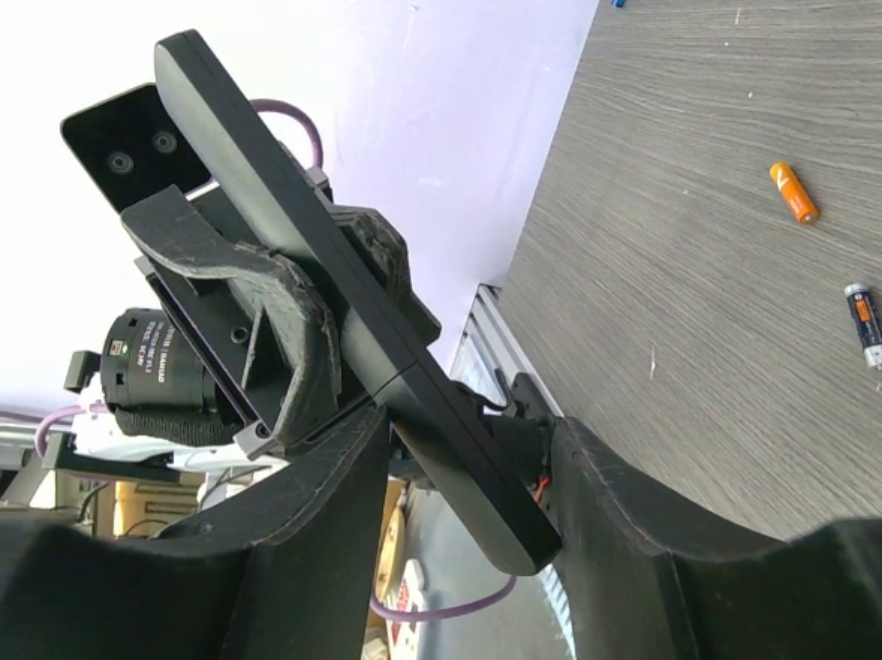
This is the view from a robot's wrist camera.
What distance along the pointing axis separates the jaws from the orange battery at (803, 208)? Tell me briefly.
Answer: 176 mm more.
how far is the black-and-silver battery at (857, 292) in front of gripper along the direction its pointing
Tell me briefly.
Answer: 116 mm.
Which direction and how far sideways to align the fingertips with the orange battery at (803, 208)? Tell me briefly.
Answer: Should be 174 mm right.
